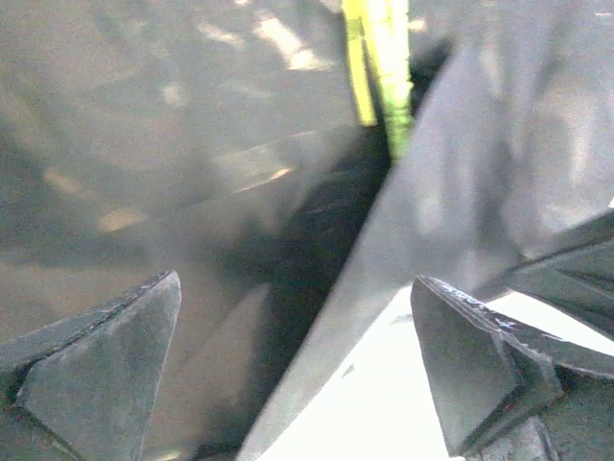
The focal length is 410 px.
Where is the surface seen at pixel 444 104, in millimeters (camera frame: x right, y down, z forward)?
(89, -82, 268)

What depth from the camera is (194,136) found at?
0.661 ft

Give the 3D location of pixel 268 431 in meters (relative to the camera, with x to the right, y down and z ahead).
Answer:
(-0.022, 0.113, 0.230)

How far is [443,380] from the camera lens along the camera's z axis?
0.117m

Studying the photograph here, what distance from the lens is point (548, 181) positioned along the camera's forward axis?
322 mm

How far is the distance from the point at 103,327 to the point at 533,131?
32.2cm

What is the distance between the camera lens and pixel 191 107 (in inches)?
7.85

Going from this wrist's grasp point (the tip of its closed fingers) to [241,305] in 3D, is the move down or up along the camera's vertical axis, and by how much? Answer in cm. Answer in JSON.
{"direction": "down", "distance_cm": 2.0}

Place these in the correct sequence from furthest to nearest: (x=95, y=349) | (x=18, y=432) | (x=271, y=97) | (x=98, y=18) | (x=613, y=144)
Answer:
(x=613, y=144) → (x=271, y=97) → (x=98, y=18) → (x=95, y=349) → (x=18, y=432)

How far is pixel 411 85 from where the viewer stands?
0.834 ft

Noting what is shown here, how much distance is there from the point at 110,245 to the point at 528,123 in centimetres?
29.3

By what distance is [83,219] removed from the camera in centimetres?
18.4

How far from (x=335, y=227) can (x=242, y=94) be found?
8.9cm

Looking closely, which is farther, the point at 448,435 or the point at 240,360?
the point at 240,360

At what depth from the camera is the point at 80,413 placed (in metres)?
0.083

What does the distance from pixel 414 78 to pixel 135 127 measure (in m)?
0.167

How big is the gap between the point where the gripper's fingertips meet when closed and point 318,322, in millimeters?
96

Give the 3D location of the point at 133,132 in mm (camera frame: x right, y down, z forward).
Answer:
(-80, -45, 189)

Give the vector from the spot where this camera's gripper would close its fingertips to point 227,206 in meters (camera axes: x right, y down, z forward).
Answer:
(-0.037, -0.033, 0.064)

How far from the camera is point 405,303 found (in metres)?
0.271

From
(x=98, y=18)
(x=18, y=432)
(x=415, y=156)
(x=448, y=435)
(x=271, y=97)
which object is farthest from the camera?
(x=415, y=156)

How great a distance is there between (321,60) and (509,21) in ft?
0.510

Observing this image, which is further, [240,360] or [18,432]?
[240,360]

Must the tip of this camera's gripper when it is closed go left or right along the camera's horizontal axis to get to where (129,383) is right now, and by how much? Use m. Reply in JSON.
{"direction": "left", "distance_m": 0.042}

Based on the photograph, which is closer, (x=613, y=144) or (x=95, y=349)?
(x=95, y=349)

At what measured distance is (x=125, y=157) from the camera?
0.620 ft

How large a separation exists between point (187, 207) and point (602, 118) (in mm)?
347
